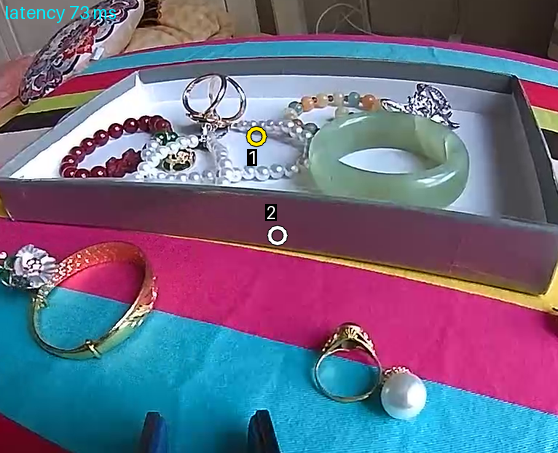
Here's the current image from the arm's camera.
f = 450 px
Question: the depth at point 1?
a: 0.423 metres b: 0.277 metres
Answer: b

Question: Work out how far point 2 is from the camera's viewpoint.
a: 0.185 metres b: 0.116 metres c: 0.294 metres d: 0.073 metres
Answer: a

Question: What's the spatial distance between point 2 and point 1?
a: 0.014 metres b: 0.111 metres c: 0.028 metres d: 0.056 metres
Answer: b

